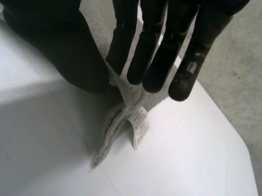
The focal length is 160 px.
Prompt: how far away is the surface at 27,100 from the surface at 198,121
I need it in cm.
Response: 33.7 cm

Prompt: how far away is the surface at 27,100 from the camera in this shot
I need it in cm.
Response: 13.3 cm

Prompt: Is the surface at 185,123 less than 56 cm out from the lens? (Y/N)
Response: Y

